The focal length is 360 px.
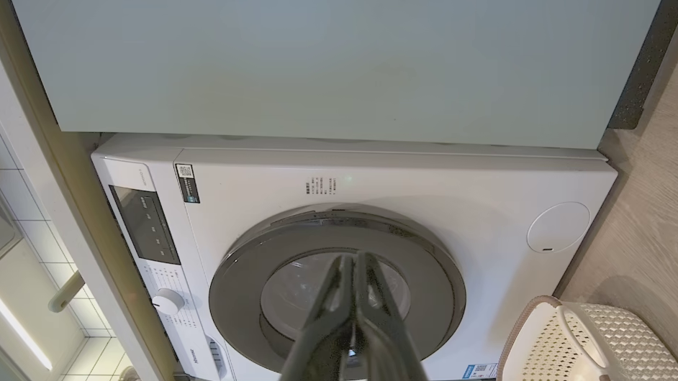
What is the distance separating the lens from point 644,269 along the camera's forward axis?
51.5 cm

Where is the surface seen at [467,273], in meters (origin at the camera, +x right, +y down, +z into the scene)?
(0.246, 0.160, 0.656)

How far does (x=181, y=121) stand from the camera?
49.2cm

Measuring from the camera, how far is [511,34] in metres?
0.44

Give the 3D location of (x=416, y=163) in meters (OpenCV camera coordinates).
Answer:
(0.118, -0.040, 0.531)

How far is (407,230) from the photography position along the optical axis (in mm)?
547

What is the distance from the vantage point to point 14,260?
107.6 centimetres

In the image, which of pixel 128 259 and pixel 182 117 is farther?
pixel 128 259

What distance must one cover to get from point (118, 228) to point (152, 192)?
14.2 cm

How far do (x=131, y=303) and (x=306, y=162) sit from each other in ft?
1.56

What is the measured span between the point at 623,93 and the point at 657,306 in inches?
12.65

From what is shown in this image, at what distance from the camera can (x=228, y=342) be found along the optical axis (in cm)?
69.3

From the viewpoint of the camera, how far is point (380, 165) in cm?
52.7

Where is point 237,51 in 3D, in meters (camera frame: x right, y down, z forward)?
(-0.125, -0.173, 0.447)

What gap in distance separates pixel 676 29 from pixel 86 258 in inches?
38.35

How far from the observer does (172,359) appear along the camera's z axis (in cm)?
82.0

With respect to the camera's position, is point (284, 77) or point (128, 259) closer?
point (284, 77)

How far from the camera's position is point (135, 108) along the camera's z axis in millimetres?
483

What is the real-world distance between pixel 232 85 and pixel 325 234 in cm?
25.5

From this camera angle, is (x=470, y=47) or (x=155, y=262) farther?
(x=155, y=262)

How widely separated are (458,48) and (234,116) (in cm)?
30.9
